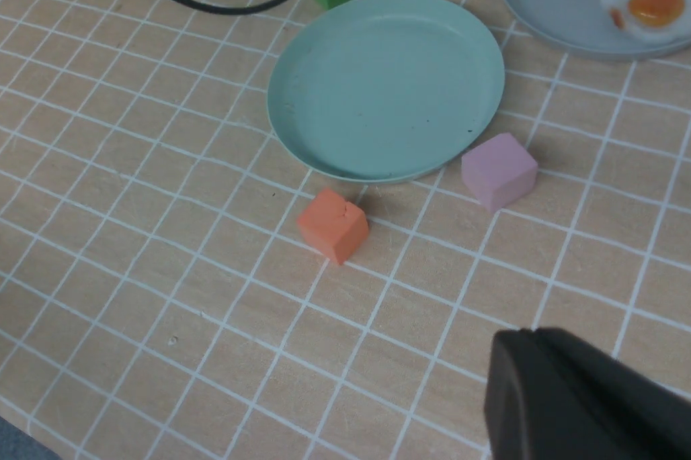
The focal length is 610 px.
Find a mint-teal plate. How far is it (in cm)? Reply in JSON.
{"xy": [385, 89], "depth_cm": 50.4}
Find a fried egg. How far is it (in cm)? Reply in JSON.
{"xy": [654, 5], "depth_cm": 46.7}
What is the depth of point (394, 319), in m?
0.418
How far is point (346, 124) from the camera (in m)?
0.498
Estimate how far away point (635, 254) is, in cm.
40.0
